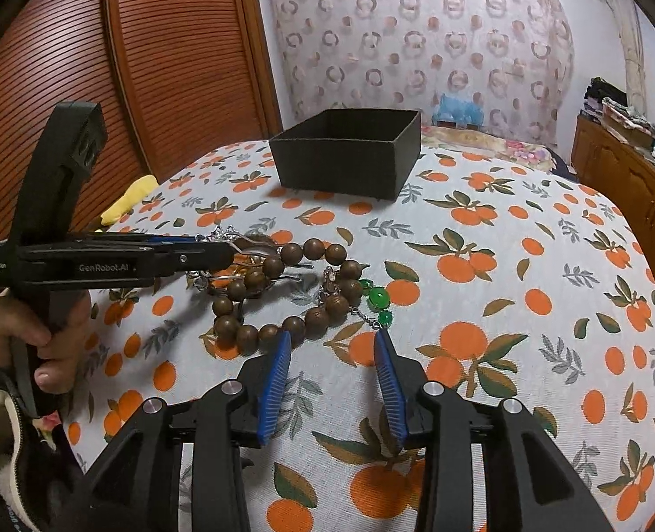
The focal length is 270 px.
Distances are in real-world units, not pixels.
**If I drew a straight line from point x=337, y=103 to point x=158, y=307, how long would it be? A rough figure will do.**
88 inches

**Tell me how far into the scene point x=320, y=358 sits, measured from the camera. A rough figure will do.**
5 inches

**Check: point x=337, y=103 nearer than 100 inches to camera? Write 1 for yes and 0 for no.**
1

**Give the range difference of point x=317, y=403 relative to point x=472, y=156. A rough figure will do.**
-7 inches

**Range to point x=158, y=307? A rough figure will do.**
7 inches

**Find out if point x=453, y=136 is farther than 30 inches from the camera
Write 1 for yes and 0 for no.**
1

